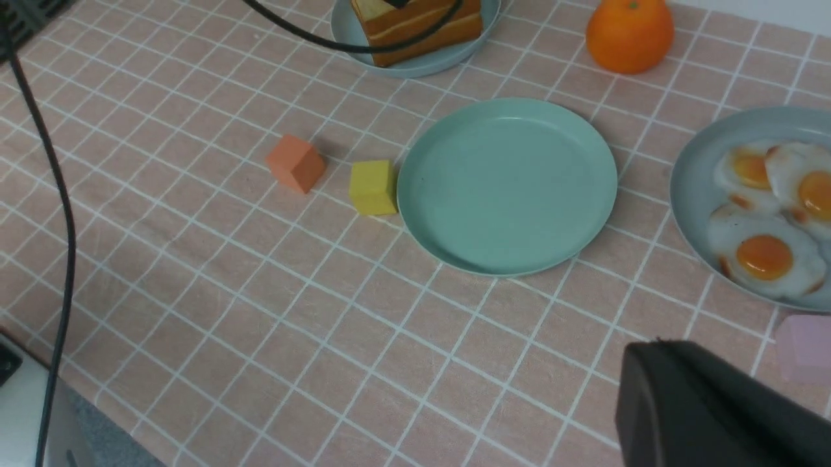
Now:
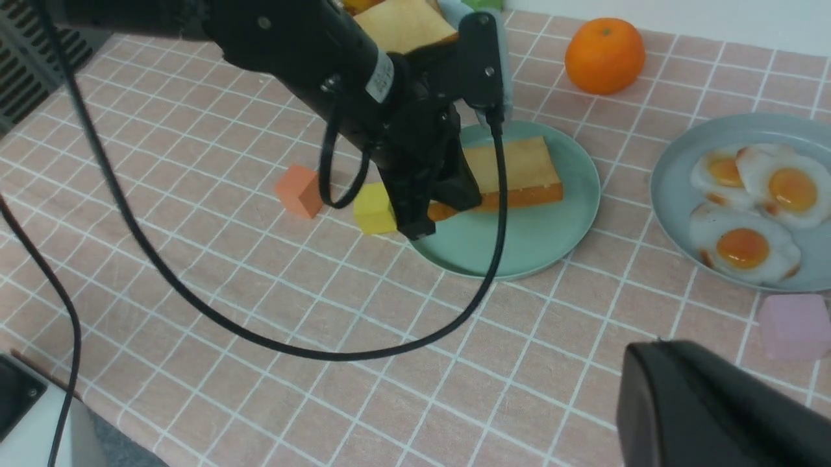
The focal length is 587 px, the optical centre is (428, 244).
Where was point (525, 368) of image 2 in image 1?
[523, 373]
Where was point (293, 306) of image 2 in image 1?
[282, 289]
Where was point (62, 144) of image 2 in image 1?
[43, 94]
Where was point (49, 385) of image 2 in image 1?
[25, 358]
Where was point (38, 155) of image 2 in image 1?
[18, 105]
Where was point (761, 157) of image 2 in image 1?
[793, 158]
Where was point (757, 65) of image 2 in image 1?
[794, 50]
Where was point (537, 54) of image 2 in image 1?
[555, 22]
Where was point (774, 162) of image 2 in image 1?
[806, 164]
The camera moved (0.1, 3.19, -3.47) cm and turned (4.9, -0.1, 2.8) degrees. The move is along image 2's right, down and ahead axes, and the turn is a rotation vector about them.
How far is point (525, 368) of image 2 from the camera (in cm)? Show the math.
Match in image 1: (523, 373)
Lens distortion: small
Without the rotation = (523, 373) rotated by (-4.9, 0.1, -2.8) degrees = (534, 422)
Shift in y = 422 - 368 = 54 px
Pixels from centre = 422 - 244 = 178 px
Depth = (focal length · move down - pixels from centre · move ahead) / shift = (587 · 3.19 - 178 · (-3.47)) / 54 = (1872.53 - (-617.66)) / 54 = 2490.19 / 54 = 46.1 cm
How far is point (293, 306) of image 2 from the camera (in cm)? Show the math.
Match in image 1: (282, 289)
Lens distortion: small
Without the rotation = (282, 289) rotated by (-4.9, 0.1, -2.8) degrees = (285, 347)
Shift in y = 347 - 306 = 41 px
Pixels from centre = 347 - 244 = 103 px
Depth = (focal length · move down - pixels from centre · move ahead) / shift = (587 · 3.19 - 103 · (-3.47)) / 41 = (1872.53 - (-357.41)) / 41 = 2229.94 / 41 = 54.4 cm
